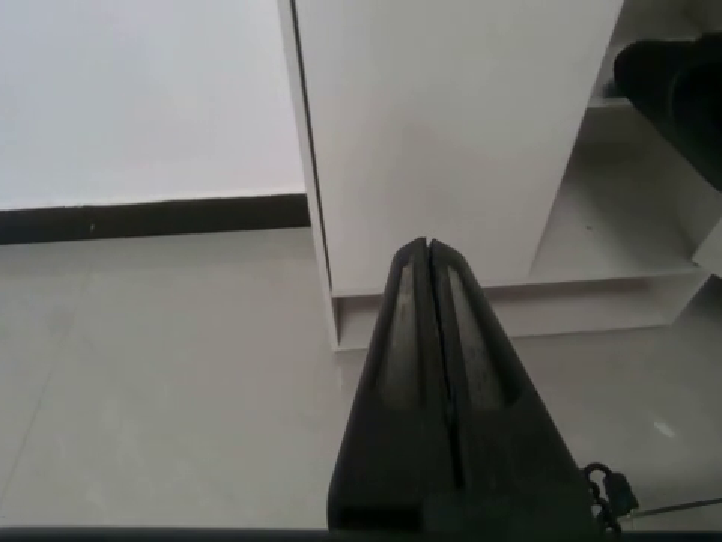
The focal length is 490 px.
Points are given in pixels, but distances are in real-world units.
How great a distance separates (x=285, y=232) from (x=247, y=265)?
73 mm

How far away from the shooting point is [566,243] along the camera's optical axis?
1.806 ft

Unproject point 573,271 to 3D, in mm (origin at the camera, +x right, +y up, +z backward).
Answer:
(236, -1, -530)

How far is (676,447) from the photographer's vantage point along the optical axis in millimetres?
526

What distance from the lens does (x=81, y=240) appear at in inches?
28.17

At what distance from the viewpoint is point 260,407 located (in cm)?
57.2

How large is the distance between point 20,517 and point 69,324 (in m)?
0.228

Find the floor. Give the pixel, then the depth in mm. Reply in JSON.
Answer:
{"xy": [134, 393], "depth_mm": 587}

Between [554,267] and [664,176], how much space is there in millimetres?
205

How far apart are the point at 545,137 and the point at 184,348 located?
479 mm

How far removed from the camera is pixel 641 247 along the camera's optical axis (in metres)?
0.543

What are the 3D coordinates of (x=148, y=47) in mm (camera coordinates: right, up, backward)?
(-231, 243, -544)

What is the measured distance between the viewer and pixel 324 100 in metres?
0.347

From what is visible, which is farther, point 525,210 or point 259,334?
point 259,334

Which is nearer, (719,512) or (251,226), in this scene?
(719,512)

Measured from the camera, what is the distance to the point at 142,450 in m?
0.546

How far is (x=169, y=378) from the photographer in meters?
0.597

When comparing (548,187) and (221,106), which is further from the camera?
(221,106)
